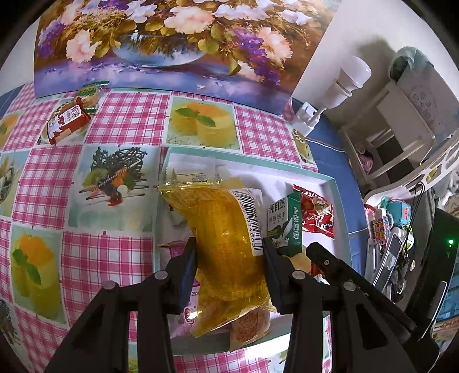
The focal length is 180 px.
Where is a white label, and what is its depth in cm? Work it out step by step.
Position in the image: (244, 198)
Edge pixels: (239, 189), (263, 252)
Size in pixels = √((263 − 239)² + (252 − 189)²) = 67 px
Real size ≈ 4.4 cm
Depth = focal length × real size ÷ size in pixels = 180 × 4.4 ÷ 67 = 11.8 cm
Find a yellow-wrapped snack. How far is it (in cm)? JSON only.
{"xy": [230, 276], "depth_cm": 9.6}
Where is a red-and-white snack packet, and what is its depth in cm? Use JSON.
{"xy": [316, 209], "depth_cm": 22.8}
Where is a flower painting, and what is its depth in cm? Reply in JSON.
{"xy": [247, 52], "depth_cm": 23.5}
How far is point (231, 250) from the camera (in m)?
0.097
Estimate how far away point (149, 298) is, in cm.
5.8
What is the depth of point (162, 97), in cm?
26.5
